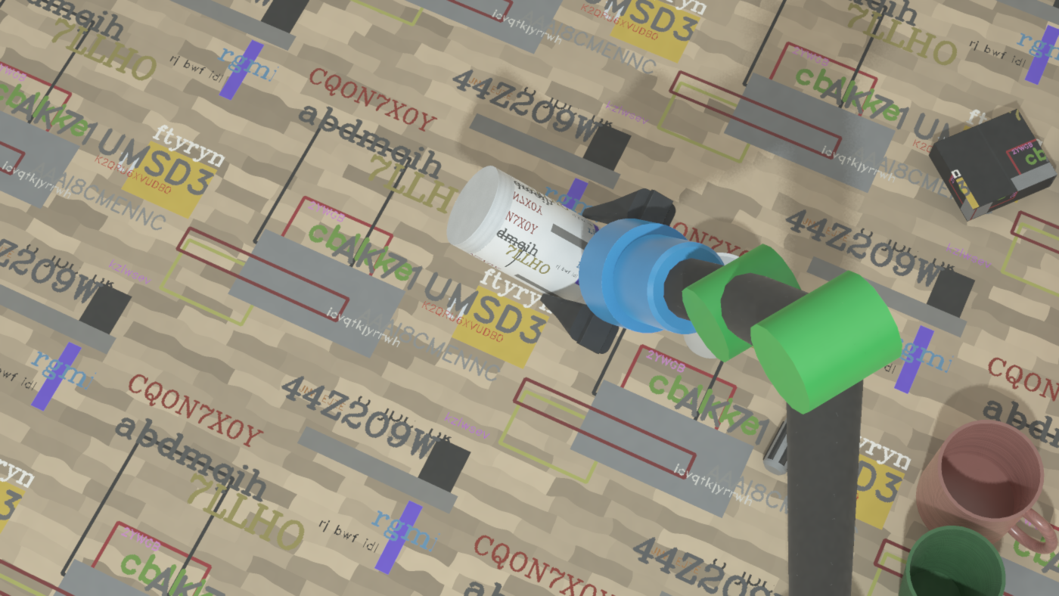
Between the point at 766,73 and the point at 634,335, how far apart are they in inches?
11.51

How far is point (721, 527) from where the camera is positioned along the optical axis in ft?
5.06

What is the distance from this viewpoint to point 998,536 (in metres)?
1.51

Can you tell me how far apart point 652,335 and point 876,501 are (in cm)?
24.1

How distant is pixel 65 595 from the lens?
152.3 centimetres

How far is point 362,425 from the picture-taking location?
1577mm

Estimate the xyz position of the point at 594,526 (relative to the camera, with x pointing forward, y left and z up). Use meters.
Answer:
(1.543, -0.055, -0.194)

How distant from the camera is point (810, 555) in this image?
3.769ft

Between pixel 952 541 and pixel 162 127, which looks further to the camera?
pixel 162 127

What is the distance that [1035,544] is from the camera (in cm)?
150.1

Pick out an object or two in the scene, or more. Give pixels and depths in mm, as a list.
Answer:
- bottle (521, 233): 1364 mm

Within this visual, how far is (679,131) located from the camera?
5.516 feet

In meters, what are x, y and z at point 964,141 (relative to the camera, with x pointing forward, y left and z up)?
(1.646, -0.395, 0.142)

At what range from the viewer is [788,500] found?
1.12 meters

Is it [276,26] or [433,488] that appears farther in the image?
[276,26]

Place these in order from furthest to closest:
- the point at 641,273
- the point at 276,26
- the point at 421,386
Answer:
the point at 276,26, the point at 421,386, the point at 641,273

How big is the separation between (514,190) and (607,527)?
337 mm

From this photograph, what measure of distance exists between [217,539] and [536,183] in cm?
43.0
